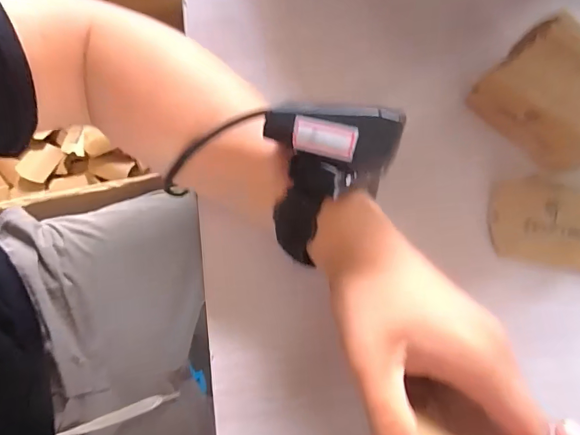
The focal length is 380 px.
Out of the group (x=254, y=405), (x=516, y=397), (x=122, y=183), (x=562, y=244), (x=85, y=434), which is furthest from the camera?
(x=122, y=183)

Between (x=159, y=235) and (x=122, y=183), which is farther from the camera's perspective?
(x=122, y=183)

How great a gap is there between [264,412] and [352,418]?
59mm

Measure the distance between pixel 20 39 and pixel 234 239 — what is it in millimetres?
182

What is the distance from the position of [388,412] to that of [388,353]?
26 mm

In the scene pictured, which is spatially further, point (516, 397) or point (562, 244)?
point (562, 244)

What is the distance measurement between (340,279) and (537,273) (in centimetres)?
16.7

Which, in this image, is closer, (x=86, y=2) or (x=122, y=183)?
(x=86, y=2)

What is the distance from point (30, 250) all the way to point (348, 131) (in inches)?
16.55

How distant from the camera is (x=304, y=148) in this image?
202mm

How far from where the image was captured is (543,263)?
282 mm

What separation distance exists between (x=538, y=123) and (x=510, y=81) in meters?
0.036

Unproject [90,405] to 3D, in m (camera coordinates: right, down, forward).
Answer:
(-0.218, 0.204, 0.418)

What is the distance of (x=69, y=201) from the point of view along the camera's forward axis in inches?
22.35

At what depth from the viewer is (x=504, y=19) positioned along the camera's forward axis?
340mm

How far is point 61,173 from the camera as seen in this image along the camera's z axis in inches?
30.43

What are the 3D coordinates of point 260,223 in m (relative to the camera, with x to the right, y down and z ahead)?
(-0.021, 0.004, 0.269)

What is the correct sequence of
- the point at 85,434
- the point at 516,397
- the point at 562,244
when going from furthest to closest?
the point at 85,434 > the point at 562,244 > the point at 516,397

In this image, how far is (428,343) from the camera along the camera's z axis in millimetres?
186

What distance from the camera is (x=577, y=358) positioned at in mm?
262

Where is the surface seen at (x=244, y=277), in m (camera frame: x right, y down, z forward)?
(-0.033, 0.043, 0.278)

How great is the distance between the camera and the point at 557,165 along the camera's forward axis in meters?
0.282

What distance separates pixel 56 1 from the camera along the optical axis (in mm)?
256
